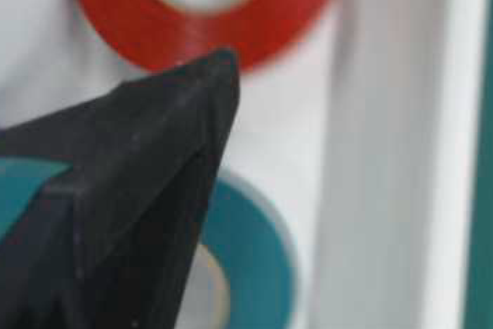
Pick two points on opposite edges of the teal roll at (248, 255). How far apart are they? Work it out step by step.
Physical span ≈ 1.9 cm
Edge pixels: (218, 262), (287, 247)
Span in pixels = sqrt((287 - 218)^2 + (262 - 247)^2) = 71 px
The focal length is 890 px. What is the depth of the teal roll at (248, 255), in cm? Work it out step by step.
Distance from the camera = focal length * physical span / span in pixels = 890 * 1.9 / 71 = 23.8 cm
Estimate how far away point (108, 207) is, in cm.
10.6
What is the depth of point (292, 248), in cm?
24.9
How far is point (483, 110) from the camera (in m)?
0.259
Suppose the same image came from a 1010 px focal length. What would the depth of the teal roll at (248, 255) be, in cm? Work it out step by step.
Distance from the camera = focal length * physical span / span in pixels = 1010 * 1.9 / 71 = 27.0 cm
